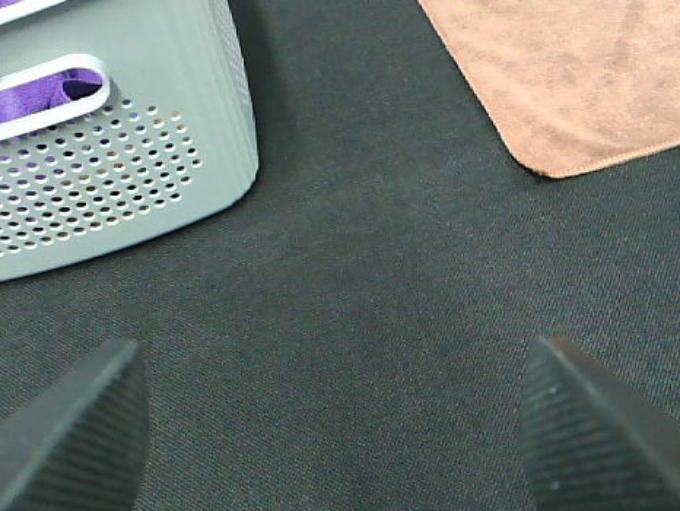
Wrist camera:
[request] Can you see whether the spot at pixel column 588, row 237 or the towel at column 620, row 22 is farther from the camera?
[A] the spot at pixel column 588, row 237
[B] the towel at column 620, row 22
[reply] [B] the towel at column 620, row 22
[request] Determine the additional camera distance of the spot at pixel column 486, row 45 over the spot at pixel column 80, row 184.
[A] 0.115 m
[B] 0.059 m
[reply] [A] 0.115 m
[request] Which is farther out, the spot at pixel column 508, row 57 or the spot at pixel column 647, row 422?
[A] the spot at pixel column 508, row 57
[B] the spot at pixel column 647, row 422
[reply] [A] the spot at pixel column 508, row 57
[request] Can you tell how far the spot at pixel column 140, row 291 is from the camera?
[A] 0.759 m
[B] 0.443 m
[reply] [B] 0.443 m
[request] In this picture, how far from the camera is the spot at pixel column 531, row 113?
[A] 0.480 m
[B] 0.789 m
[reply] [A] 0.480 m
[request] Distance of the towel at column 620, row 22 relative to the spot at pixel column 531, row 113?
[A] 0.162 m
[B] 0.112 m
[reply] [B] 0.112 m
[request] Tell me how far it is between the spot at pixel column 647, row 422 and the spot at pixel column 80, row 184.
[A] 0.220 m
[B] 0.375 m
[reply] [B] 0.375 m
